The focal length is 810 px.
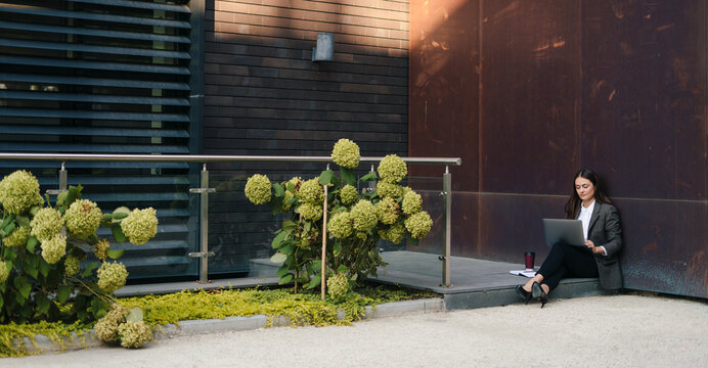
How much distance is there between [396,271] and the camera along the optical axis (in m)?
7.30

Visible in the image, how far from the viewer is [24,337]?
16.4 feet

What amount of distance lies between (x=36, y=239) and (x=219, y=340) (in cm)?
136

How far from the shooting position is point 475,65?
31.3 ft

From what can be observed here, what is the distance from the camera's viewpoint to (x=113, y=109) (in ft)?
26.5

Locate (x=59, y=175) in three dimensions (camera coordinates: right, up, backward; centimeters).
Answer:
(-215, 6, -590)

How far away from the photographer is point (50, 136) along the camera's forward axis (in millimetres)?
7742

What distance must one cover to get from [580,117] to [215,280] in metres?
4.03

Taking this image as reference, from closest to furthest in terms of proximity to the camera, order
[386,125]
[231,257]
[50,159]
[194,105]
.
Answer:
[50,159]
[231,257]
[194,105]
[386,125]

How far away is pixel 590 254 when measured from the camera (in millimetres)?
7641

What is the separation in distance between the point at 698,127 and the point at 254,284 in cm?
412

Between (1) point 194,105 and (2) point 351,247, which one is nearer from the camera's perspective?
(2) point 351,247

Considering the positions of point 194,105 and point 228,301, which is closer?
point 228,301

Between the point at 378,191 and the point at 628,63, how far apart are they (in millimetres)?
2916

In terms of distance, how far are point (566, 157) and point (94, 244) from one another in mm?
5011

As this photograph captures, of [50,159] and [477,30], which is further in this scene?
[477,30]

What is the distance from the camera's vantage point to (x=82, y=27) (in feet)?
25.9

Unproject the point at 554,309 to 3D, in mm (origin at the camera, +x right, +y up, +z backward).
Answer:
(1712, -1072, -6918)

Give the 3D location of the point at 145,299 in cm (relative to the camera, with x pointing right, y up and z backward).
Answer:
(-162, -89, -628)

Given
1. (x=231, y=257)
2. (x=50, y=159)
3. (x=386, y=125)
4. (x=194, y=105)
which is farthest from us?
(x=386, y=125)

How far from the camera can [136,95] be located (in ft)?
26.8

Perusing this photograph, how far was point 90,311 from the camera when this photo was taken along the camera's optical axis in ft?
17.6

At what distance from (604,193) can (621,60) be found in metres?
1.29
